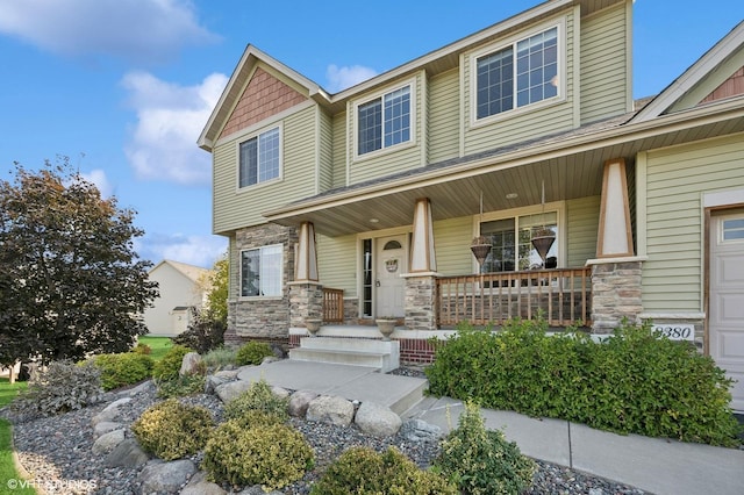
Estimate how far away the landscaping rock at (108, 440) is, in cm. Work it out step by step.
Endpoints: (93, 453), (123, 429)
True span ~ 43.3 cm
Span in pixels = sqrt((123 - 93)**2 + (453 - 429)**2) = 38 px
Focal length ~ 350 px
Distance from the camera = focal length * true span / span in pixels = 350 * 43.3 / 38 = 398.8 cm
